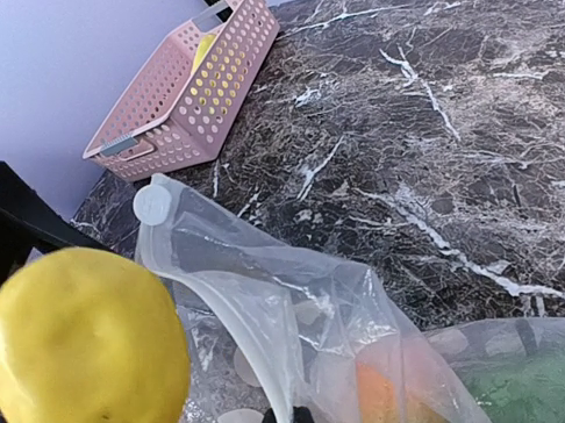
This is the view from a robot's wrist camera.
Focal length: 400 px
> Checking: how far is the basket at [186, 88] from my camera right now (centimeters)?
Estimated at 40.1 cm.
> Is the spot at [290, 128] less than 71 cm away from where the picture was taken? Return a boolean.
true
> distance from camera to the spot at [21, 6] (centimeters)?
Depth: 53.4 cm.
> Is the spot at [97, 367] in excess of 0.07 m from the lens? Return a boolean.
true
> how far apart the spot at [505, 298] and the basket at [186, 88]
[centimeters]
Around 35.4 cm.
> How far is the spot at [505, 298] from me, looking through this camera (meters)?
Approximately 0.189 m.
